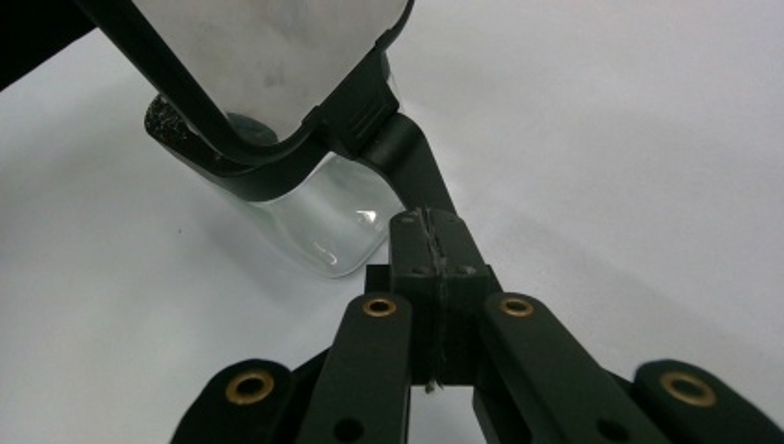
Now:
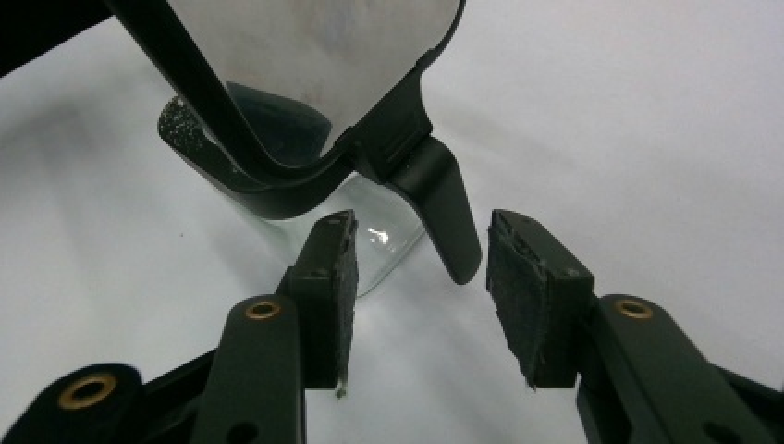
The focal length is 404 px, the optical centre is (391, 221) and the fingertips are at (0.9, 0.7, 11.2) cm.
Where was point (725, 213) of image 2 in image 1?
[693, 169]
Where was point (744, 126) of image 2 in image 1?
[709, 82]
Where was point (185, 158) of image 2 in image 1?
[172, 150]
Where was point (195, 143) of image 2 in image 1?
[179, 136]
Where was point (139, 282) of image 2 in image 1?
[144, 279]
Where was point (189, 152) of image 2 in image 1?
[175, 145]
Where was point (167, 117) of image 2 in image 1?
[152, 114]
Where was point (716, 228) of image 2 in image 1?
[684, 183]
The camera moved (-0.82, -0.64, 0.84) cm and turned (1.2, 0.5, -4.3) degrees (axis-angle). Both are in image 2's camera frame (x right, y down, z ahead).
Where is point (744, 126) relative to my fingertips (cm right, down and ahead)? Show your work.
Match in image 1: (709, 82)
Lens distortion: small
Corrected for the turn = (709, 82) rotated by (-1.2, -0.5, 4.3) degrees = (710, 116)
Shift in x = 710 - 744 = -34 px
Pixels from centre = 710 - 391 = 319 px
Depth = (focal length × move right - pixels from centre × move ahead) / shift = (404 × (-0.82) - 319 × 0.84) / (-34) = (-331.28 - 267.96) / (-34) = -599.24 / (-34) = 17.6 cm
Right of the camera ≈ 15.6 cm
Down from the camera ≈ -4.2 cm
From the fingertips = (right, down, depth) - fingertips = (15.6, -4.2, 17.6) - (0.9, 0.7, 11.2) = (14.7, -4.9, 6.4) cm
Between the fingers? no
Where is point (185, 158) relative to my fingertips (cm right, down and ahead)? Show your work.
Match in image 1: (172, 150)
Lens distortion: small
Corrected for the turn = (172, 150) rotated by (-1.2, -0.5, 4.3) degrees = (174, 142)
Shift in y = 142 - 158 = -16 px
Pixels from centre = 142 - 221 = -79 px
Depth = (focal length × move down - pixels from centre × move ahead) / shift = (404 × (-0.64) - (-79) × 0.84) / (-16) = (-258.56 - (-66.36)) / (-16) = -192.2 / (-16) = 12.0 cm
Right of the camera = (x - centre x) × depth / focal length = (185 - 391) × 12.0 / 404 = -6.1 cm
Down from the camera = (y - centre y) × depth / focal length = (158 - 221) × 12.0 / 404 = -1.9 cm
From the fingertips = (right, down, depth) - fingertips = (-6.1, -1.9, 12.0) - (0.9, 0.7, 11.2) = (-7.0, -2.6, 0.8) cm
Between the fingers? no
